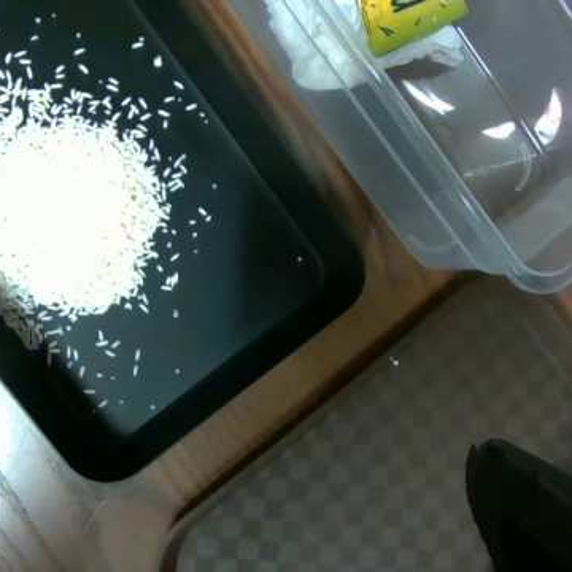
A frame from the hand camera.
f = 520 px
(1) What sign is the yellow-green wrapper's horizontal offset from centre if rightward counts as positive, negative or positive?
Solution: positive
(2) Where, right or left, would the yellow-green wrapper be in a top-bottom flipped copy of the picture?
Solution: right
